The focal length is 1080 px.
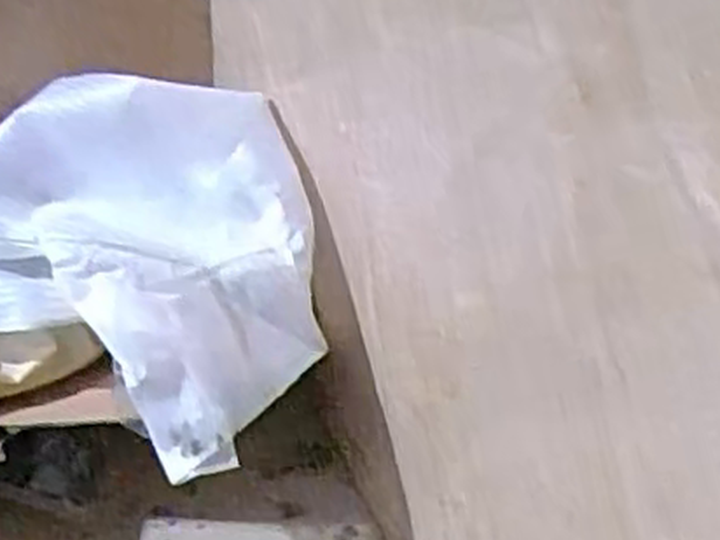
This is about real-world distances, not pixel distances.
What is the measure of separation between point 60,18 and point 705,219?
75.3cm

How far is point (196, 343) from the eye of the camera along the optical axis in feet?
2.518

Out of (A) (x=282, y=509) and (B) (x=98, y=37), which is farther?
(B) (x=98, y=37)

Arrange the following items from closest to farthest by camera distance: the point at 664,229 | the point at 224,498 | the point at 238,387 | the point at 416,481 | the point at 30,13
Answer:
the point at 664,229 → the point at 238,387 → the point at 416,481 → the point at 224,498 → the point at 30,13

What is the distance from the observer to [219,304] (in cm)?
79.9

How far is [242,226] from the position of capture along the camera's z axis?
0.857m

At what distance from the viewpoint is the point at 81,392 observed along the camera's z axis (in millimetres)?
865

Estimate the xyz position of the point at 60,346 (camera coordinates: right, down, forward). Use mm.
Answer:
(-247, 63, 877)

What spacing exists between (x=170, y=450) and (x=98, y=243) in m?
0.172

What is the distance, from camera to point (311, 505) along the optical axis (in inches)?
36.34

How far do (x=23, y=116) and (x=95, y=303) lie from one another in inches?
7.25

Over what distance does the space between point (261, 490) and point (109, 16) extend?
1.548ft

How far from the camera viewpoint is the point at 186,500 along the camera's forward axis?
941 mm

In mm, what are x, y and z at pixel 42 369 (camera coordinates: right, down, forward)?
(-260, 82, 873)

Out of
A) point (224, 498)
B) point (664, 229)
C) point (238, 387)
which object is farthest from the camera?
point (224, 498)

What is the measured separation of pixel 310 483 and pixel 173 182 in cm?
28.3

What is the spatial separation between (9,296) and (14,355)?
0.192 ft

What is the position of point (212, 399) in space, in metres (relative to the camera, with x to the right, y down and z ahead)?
(-0.105, 0.092, 0.763)

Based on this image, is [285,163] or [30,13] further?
[30,13]

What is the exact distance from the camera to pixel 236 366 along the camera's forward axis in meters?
0.757

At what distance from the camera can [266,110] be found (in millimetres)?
902

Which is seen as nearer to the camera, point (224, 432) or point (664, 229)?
point (664, 229)

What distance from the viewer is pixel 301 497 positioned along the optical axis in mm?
926
